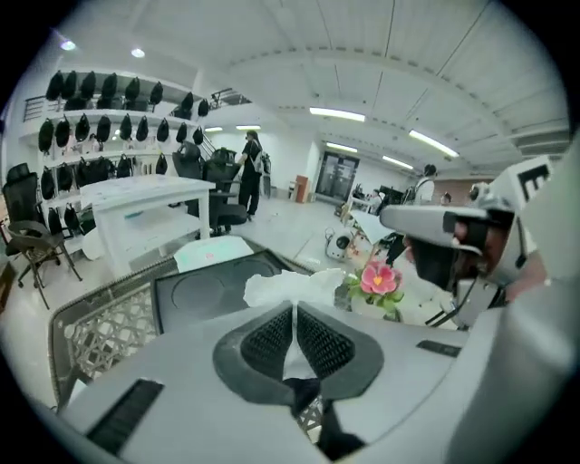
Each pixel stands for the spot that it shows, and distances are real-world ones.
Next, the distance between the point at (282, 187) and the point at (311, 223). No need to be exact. About 264 cm.
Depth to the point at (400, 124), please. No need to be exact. About 224 cm.
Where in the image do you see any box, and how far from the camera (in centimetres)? (204, 294), 20 cm
